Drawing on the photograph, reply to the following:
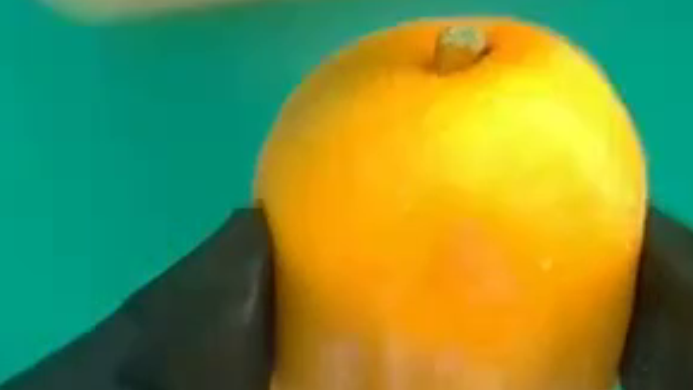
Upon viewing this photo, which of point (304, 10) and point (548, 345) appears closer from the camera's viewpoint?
point (548, 345)

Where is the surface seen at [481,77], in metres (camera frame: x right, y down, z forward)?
(0.016, -0.014, 0.092)

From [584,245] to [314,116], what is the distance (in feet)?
0.116

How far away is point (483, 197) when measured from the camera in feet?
0.280

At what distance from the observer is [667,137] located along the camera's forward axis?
0.778ft

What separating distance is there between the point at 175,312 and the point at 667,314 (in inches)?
1.98

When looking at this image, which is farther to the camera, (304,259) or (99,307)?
(99,307)

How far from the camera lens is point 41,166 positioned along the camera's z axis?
0.213m

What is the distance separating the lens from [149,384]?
0.063 metres

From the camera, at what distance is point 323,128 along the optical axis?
94 millimetres

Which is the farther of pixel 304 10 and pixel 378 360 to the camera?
pixel 304 10

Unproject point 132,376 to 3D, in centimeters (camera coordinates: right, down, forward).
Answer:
(-1.7, 1.4, 6.4)

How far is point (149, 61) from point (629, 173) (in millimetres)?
155

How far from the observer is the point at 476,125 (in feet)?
0.288

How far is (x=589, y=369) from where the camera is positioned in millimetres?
93

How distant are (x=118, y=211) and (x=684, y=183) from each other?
170mm

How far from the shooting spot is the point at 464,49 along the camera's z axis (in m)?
0.094

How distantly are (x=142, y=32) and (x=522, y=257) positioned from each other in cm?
15.8

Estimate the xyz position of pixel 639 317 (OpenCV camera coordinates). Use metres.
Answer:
(0.033, 0.014, 0.089)

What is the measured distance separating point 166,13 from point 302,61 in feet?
0.133

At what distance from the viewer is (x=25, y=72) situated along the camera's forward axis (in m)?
0.210
